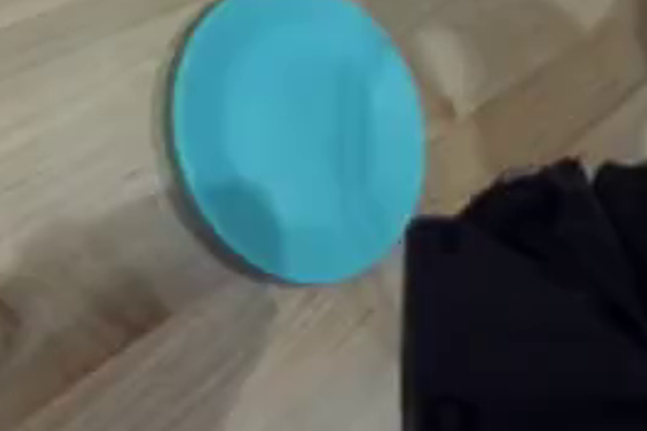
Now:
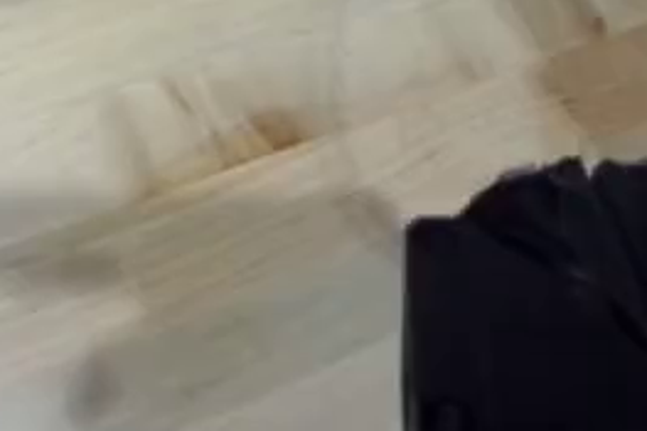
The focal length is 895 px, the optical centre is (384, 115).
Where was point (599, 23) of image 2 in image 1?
[448, 105]
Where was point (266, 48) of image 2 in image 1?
[100, 201]
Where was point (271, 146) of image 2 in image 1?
[128, 334]
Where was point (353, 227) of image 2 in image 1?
[232, 414]
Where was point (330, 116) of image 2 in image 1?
[190, 277]
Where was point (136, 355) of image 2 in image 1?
out of view
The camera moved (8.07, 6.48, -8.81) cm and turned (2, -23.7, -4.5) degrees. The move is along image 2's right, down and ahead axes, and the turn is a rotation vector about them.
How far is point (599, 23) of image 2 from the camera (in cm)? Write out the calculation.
Same point in image 1: (448, 105)
Lens distortion: small
With the camera's turn undone = (448, 105) rotated by (-2, 23.7, 4.5) degrees = (855, 159)
Shift in x = 855 - 599 = 256 px
Pixels from centre = 855 - 384 = 471 px
Depth = (focal length · move right - pixels from centre · move ahead) / shift = (895 · 8.07 - 471 · (-8.81)) / 256 = (7222.65 - (-4149.51)) / 256 = 11372.16 / 256 = 44.4 cm
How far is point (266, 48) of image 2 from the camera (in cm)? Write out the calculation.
Same point in image 1: (100, 201)
Lens distortion: small
With the camera's turn undone = (100, 201) rotated by (-2, 23.7, 4.5) degrees = (472, 221)
Shift in x = 472 - 266 = 206 px
Pixels from centre = 472 - 384 = 88 px
Depth = (focal length · move right - pixels from centre · move ahead) / shift = (895 · 8.07 - 88 · (-8.81)) / 206 = (7222.65 - (-775.28)) / 206 = 7997.93 / 206 = 38.8 cm
